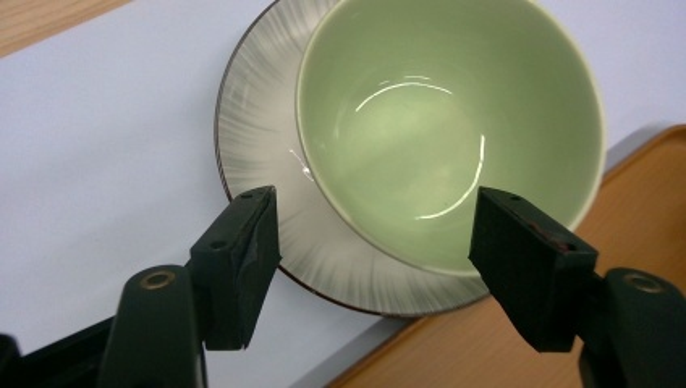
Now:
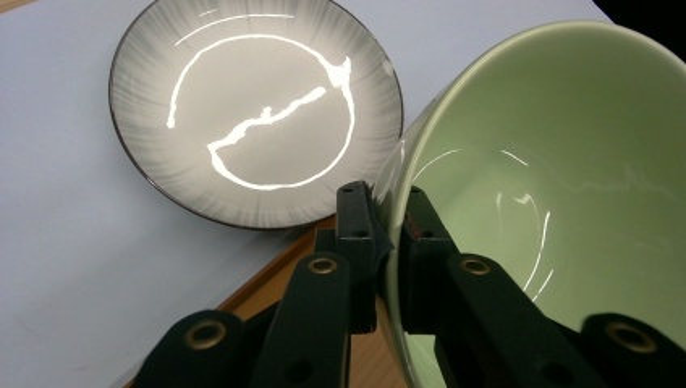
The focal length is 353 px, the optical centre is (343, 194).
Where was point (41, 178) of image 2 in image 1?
[138, 208]
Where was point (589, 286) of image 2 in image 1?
out of view
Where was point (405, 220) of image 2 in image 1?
on the gripper
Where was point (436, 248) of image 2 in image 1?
on the gripper
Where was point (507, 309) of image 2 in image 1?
on the gripper
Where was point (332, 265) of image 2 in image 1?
on the gripper
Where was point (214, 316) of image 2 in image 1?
on the gripper
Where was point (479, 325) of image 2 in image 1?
on the gripper
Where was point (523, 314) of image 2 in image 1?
on the gripper
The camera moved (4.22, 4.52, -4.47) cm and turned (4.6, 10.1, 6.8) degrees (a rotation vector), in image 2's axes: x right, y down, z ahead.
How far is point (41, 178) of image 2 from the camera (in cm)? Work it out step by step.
Same point in image 1: (138, 208)
Lens distortion: small
Corrected for the turn = (138, 208) rotated by (-4.6, -10.1, -6.8) degrees = (47, 272)
Shift in y = 272 - 178 = 94 px
Pixels from centre = 272 - 194 = 78 px
Depth = (focal length × move down - pixels from centre × move ahead) / shift = (353 × 4.52 - 78 × (-4.47)) / 94 = (1595.56 - (-348.66)) / 94 = 1944.22 / 94 = 20.7 cm
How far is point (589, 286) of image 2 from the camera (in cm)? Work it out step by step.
Same point in image 1: out of view, so can't triangulate
Depth ≈ 16.7 cm
